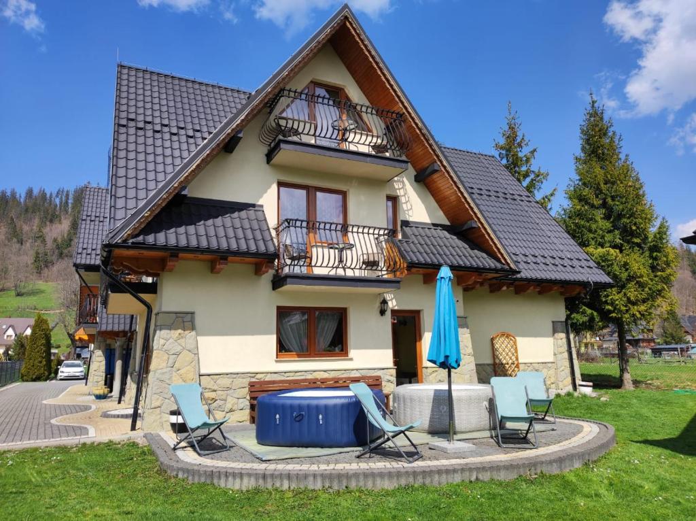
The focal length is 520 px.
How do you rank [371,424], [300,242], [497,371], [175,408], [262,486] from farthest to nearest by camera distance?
1. [497,371]
2. [300,242]
3. [175,408]
4. [371,424]
5. [262,486]

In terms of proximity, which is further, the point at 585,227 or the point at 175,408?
the point at 585,227

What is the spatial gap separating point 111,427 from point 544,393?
885 cm

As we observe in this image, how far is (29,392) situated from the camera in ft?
80.6

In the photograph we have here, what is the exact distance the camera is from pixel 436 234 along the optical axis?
1353 centimetres

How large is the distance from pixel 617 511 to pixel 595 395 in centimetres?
1085

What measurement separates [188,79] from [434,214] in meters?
7.46

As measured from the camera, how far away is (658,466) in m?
7.22

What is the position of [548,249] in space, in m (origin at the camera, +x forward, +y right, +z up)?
(15.90, 6.15, 0.34)

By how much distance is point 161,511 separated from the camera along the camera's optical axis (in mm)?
5340

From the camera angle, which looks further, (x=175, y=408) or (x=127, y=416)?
(x=127, y=416)

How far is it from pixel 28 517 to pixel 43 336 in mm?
36202

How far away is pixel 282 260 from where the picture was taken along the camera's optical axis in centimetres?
1113

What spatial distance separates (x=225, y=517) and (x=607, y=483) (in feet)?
14.9

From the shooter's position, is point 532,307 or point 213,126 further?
point 532,307

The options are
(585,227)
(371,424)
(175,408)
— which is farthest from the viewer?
(585,227)

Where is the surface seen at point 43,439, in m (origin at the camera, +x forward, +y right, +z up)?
(9.77, -5.72, -3.36)

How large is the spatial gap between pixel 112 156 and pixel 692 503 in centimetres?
1110

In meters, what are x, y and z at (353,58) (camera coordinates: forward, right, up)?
(12.84, 0.14, 5.00)

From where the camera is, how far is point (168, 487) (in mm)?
6145

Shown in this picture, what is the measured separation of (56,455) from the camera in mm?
8062

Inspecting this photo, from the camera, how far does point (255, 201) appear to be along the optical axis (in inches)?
456

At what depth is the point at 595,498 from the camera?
5867 millimetres
